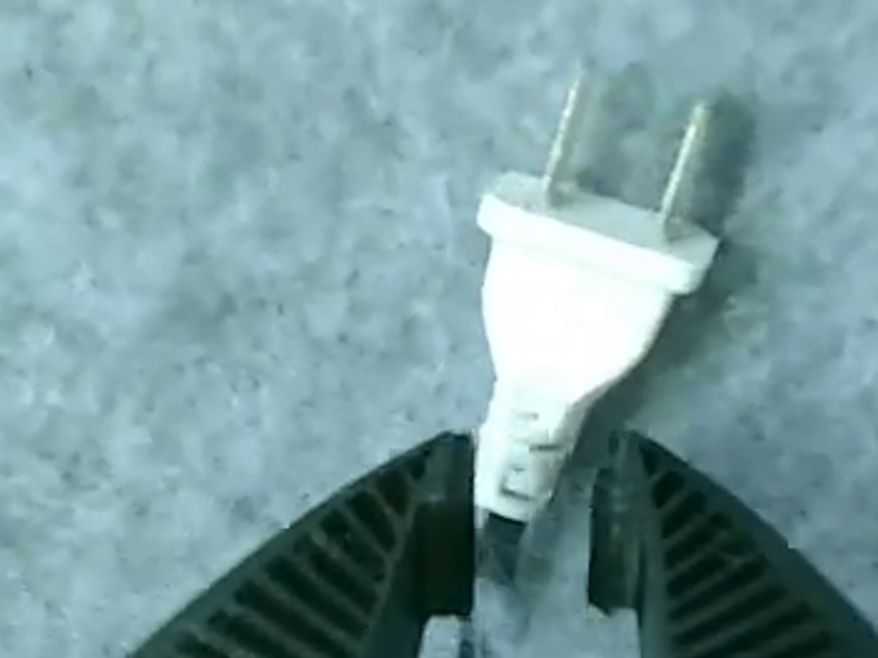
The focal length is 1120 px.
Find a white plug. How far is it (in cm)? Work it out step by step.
Location: (587, 270)
Endpoints: (489, 236), (648, 347)
Apparent span = sqrt((648 - 489)**2 + (347 - 236)**2) = 194 px
Real span ~ 2.0 cm
Distance from the camera = focal length * real span / apparent span = 1120 * 2.0 / 194 = 11.5 cm
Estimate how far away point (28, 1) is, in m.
0.13
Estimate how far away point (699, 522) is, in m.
0.11
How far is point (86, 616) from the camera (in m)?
0.16
